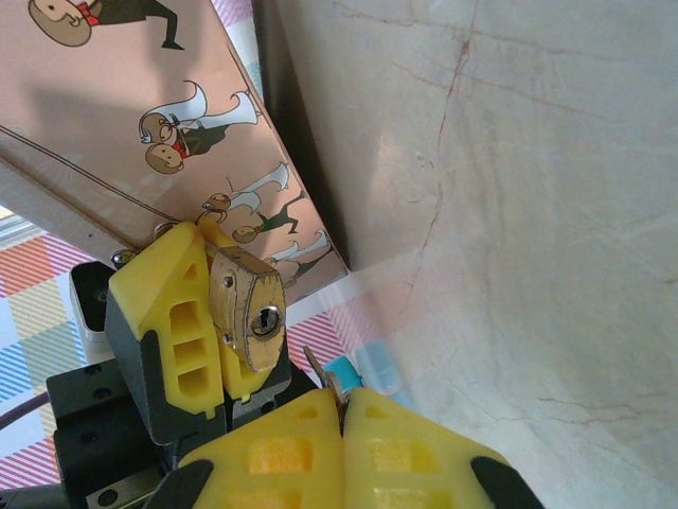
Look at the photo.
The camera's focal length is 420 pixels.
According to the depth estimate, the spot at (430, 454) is 6.7 cm from the camera.
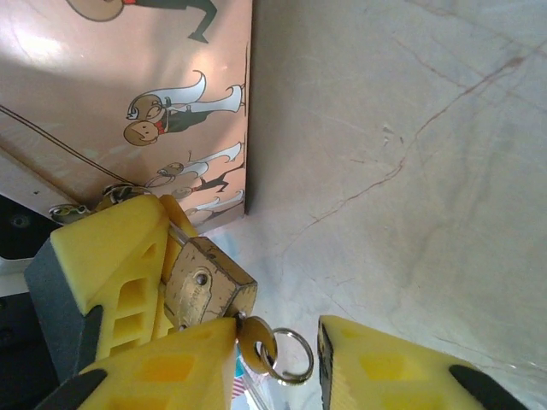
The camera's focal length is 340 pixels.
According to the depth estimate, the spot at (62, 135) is 10.0 cm from the camera.
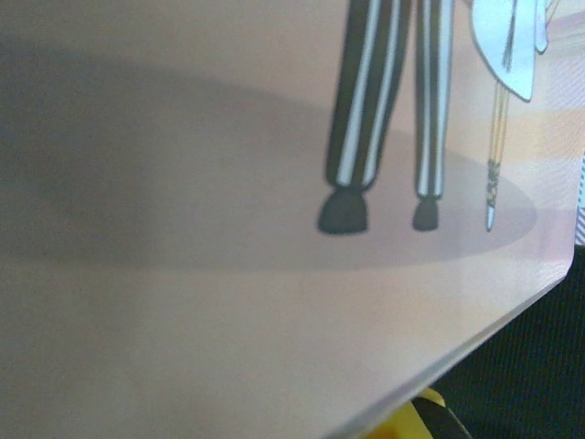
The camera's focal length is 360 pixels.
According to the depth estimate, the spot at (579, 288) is 40.9 cm from the camera.
